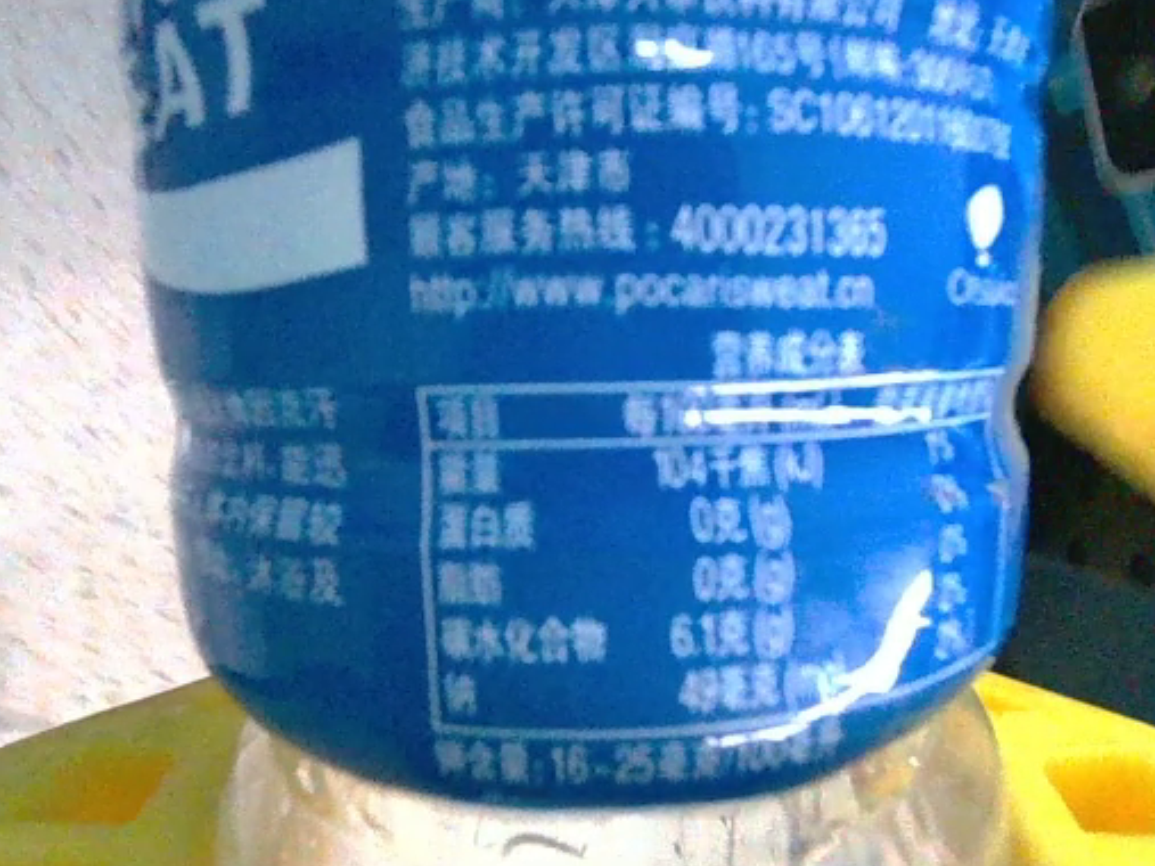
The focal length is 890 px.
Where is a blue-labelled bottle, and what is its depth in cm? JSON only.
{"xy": [588, 178], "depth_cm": 5.1}
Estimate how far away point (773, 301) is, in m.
0.053
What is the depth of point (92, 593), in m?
0.263
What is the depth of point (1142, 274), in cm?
10.4
